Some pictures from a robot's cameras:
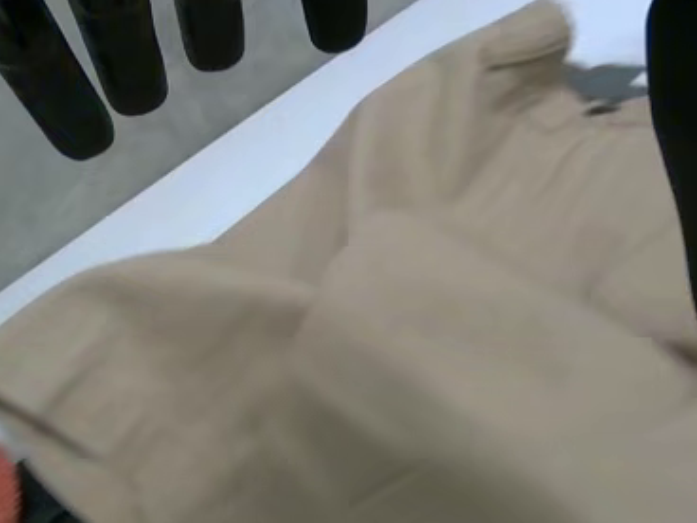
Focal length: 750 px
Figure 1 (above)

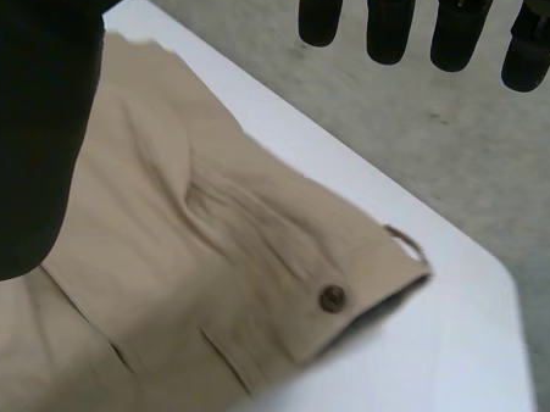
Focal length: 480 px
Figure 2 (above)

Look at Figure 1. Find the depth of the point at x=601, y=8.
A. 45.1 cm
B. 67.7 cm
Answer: B.
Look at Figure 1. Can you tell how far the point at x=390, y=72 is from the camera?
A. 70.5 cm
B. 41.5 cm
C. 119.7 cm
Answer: A.
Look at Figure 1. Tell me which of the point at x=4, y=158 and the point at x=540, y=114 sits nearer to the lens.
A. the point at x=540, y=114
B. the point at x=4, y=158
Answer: A.
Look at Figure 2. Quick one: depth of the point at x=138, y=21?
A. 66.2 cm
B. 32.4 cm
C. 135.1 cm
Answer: A.
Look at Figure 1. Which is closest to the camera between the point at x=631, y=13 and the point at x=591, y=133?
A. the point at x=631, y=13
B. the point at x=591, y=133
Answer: B.
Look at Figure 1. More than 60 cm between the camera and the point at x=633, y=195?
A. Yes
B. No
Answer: B.
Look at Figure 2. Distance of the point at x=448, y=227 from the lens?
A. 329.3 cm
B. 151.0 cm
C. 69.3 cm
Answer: C.
